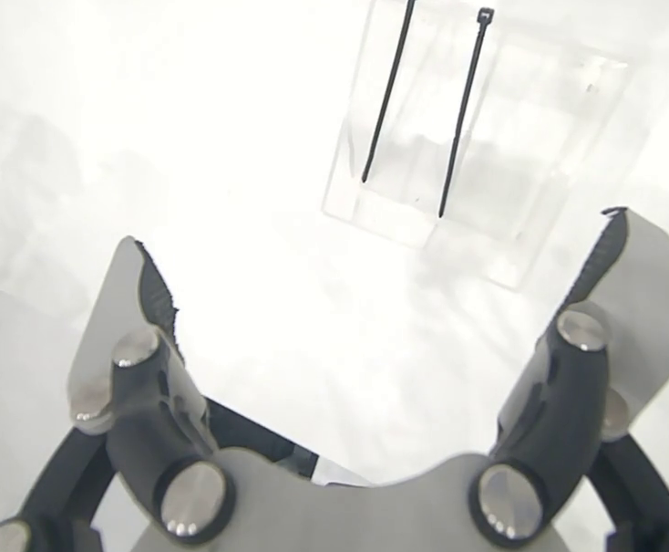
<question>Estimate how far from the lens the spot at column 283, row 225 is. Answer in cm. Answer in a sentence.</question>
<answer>In camera coordinates, the spot at column 283, row 225 has a depth of 24.5 centimeters.</answer>
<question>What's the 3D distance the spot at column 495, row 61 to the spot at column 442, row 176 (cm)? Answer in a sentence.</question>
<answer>A straight line from the spot at column 495, row 61 to the spot at column 442, row 176 would be 5.6 centimeters long.</answer>
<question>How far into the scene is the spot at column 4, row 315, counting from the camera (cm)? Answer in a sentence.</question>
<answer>The range from the camera to the spot at column 4, row 315 is 205.5 centimeters.</answer>
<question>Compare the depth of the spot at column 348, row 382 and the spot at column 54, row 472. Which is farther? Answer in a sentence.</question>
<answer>Checking the spot at column 348, row 382 against the spot at column 54, row 472, the farther from the camera turns out to be the spot at column 348, row 382.</answer>
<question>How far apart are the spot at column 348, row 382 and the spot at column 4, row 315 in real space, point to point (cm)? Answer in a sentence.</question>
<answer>The 3D distance between the spot at column 348, row 382 and the spot at column 4, row 315 comes to 234.1 centimeters.</answer>
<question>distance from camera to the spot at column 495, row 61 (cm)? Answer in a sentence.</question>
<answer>The spot at column 495, row 61 is at a depth of 16.1 centimeters.</answer>
